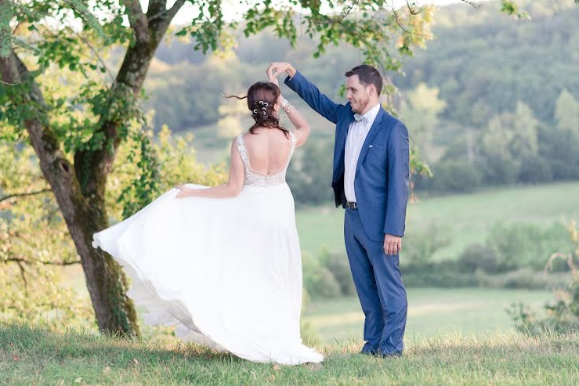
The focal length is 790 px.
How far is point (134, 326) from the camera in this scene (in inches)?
448

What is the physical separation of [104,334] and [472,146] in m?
66.7

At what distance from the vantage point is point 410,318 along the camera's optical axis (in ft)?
185

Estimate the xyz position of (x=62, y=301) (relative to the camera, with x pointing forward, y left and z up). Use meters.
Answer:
(16.18, 4.62, -2.22)

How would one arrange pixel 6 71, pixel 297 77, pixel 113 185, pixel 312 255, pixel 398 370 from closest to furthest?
pixel 398 370, pixel 297 77, pixel 6 71, pixel 113 185, pixel 312 255

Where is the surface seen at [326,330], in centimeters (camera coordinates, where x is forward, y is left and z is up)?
(5577, -259, -962)

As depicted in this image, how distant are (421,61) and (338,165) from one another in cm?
7079

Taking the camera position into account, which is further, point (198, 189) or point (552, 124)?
point (552, 124)

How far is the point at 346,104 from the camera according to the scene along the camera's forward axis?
6.51 metres

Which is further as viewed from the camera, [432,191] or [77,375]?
[432,191]

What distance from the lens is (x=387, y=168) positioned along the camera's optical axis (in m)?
6.16

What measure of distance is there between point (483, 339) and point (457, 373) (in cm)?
187

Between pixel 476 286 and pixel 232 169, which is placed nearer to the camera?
pixel 232 169

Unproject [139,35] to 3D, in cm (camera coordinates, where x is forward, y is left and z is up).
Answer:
(1067, 202, 212)

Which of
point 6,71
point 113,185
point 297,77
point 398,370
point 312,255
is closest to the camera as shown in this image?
point 398,370

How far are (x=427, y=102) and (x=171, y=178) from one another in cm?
5654

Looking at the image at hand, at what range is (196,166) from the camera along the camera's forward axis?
1708 centimetres

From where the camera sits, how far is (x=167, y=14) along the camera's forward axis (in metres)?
11.0

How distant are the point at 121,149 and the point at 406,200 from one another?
12.1m

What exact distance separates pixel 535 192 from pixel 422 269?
45.5ft

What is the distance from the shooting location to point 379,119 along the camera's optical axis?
6.18m

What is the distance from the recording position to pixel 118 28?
9426 millimetres

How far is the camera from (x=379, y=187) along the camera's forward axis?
6.15 m
